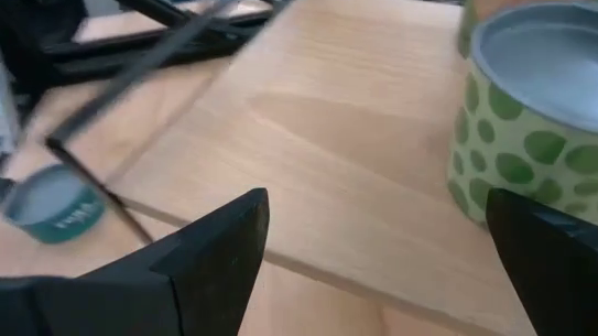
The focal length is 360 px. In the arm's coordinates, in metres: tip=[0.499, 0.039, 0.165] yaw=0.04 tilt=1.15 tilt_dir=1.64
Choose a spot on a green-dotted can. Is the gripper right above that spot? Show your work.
Green-dotted can: pixel (573, 120)
Where the gripper would land: (384, 240)
Error right in the picture ≈ 0.044 m
Error up in the picture ≈ -0.003 m
Picture right, in the arm's axes = (cos(yaw), sin(yaw)) = (cos(0.04), sin(0.04)) = (0.999, 0.040)
Picture up, in the arm's axes = (-sin(yaw), cos(yaw)) = (-0.040, 0.999)
Move = error right × picture right + error up × picture up = 0.044 × (0.999, 0.040) + (-0.003) × (-0.040, 0.999) = (0.044, -0.001) m
Goal = tip + move = (0.499, 0.039) + (0.044, -0.001) = (0.543, 0.038) m
Length of the move = √(0.044² + (-0.001)²) = 0.044 m
Lined up (within 0.02 m)? 0.044 ≥ 0.02, so no
